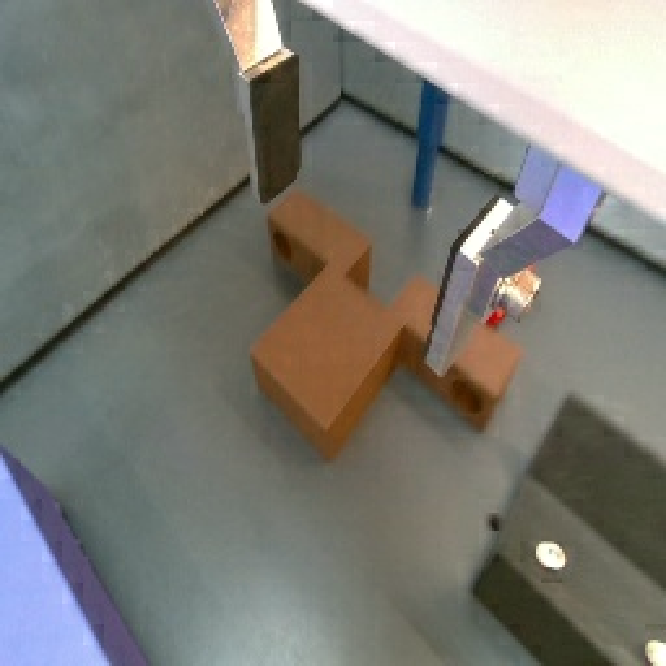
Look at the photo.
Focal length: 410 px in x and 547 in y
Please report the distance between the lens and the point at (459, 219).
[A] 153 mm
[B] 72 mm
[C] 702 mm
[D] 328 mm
D
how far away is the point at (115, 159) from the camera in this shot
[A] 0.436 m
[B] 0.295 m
B
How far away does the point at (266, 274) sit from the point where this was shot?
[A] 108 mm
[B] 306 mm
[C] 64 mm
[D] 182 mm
B
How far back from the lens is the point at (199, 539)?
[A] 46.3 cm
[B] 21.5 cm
B
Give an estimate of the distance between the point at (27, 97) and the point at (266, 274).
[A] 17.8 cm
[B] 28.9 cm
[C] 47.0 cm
A
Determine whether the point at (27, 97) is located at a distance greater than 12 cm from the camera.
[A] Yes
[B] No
A
